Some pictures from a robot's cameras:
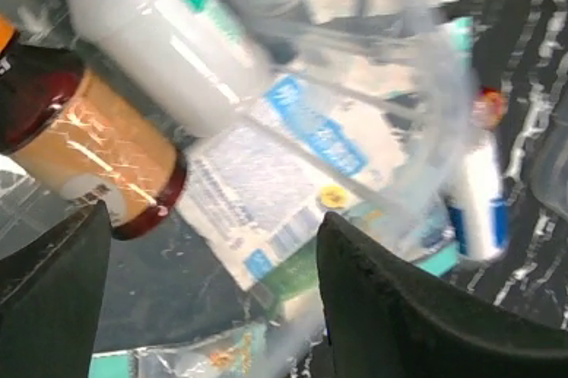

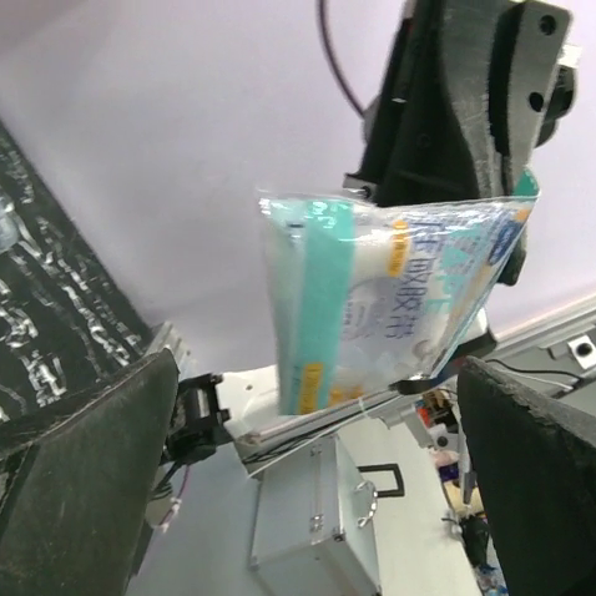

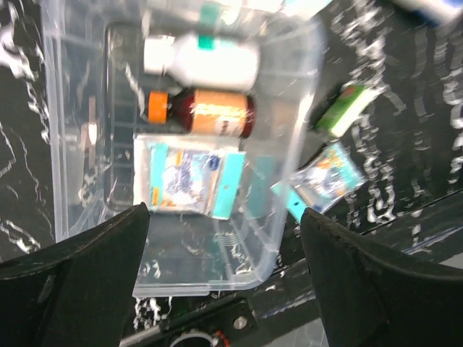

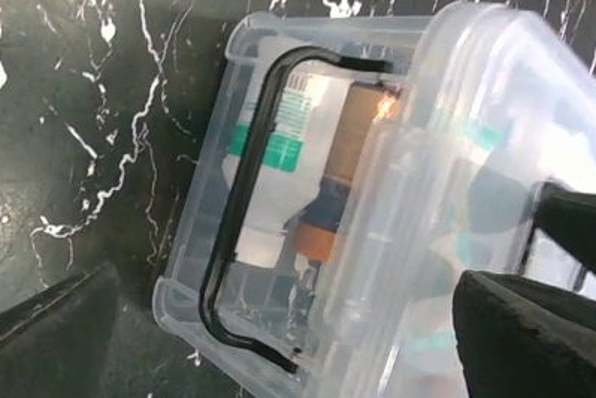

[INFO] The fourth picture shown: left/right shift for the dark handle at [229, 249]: 1.9 cm left
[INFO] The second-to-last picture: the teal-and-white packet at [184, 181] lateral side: left
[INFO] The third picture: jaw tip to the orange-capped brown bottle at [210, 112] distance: 13.4 cm
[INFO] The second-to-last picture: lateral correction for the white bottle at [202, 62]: left
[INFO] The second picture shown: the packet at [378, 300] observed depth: 12.9 cm
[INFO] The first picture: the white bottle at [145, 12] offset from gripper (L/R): 2.2 cm left
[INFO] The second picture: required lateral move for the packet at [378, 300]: right
